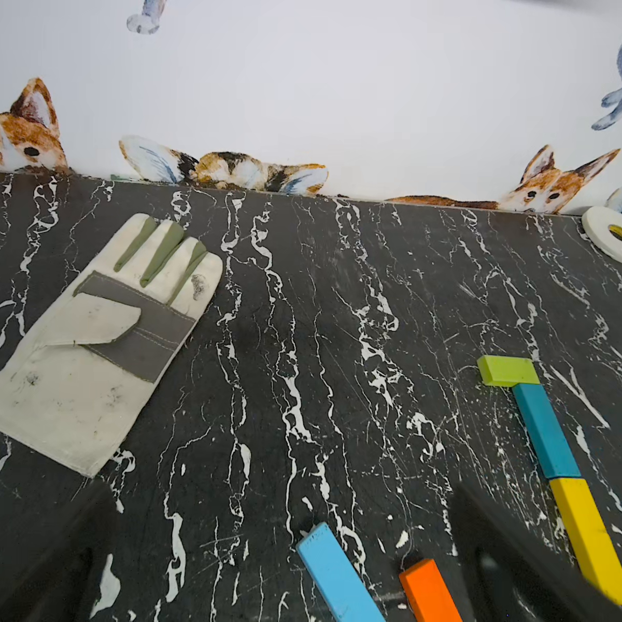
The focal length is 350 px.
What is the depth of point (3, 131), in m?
0.43
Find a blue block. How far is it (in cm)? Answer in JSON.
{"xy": [330, 568], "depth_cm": 26.4}
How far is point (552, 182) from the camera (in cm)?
58.3
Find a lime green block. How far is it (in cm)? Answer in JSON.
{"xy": [503, 370], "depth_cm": 39.3}
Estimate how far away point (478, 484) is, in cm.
33.4
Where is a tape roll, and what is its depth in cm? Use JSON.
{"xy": [613, 231], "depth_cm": 60.3}
